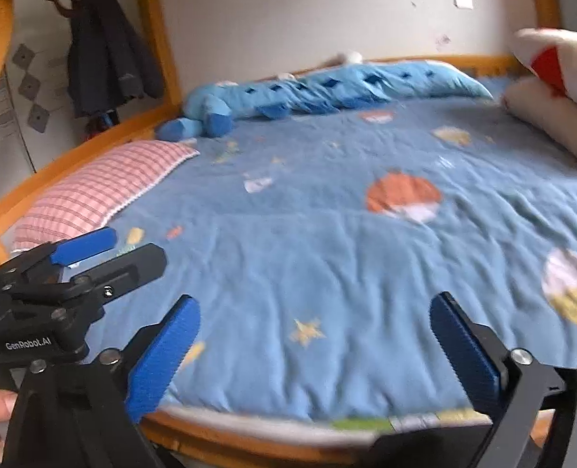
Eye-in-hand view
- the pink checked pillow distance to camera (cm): 64.6
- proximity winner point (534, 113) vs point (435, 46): point (534, 113)
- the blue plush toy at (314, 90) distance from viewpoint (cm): 112.9
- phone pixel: not in frame
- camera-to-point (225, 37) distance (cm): 121.7
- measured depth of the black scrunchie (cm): not visible
